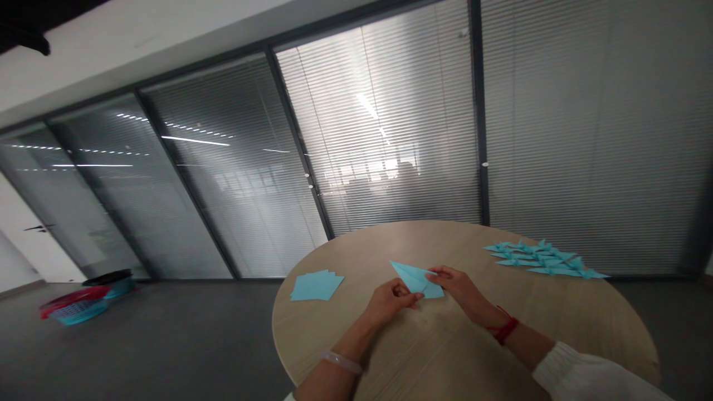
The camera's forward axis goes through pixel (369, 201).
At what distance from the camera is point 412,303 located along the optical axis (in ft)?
1.154

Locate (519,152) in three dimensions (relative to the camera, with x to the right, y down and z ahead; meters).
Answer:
(0.874, -0.381, 1.035)

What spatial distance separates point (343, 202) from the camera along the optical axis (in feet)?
4.424

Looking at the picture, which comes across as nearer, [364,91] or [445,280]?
[445,280]

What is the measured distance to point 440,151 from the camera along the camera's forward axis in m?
1.084

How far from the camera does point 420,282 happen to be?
0.380m

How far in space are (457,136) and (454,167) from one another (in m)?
0.233

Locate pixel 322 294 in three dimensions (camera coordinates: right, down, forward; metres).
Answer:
(-0.124, 0.331, 0.476)

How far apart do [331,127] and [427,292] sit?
1.228 m

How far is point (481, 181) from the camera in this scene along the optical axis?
3.593ft

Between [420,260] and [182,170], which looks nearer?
[420,260]

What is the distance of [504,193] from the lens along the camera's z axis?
109.2 cm

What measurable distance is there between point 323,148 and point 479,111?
955mm

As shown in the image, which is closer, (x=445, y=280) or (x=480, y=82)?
(x=445, y=280)

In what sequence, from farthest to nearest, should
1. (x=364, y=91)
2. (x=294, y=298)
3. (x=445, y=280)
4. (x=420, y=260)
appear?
(x=364, y=91) → (x=420, y=260) → (x=294, y=298) → (x=445, y=280)

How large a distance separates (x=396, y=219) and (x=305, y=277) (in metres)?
0.792

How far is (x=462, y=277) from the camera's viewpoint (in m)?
0.351

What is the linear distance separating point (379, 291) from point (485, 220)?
3.558 feet

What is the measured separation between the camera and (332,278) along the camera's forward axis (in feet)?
1.790

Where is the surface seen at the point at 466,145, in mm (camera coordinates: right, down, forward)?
(580, -443, 1057)

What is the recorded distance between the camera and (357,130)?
1.118 metres

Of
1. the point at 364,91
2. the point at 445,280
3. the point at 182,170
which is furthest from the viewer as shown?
the point at 182,170

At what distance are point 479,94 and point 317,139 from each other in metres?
0.970
